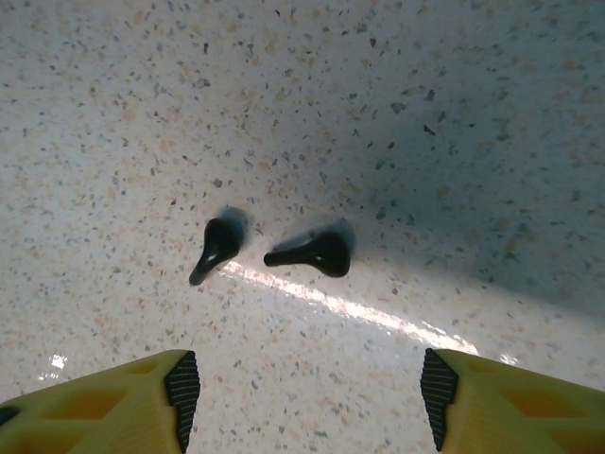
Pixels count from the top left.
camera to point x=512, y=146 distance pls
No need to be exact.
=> 0.11 m.
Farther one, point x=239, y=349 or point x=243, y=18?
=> Point x=239, y=349.
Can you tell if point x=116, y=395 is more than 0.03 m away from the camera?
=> Yes.
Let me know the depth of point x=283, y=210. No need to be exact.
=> 0.14 m.
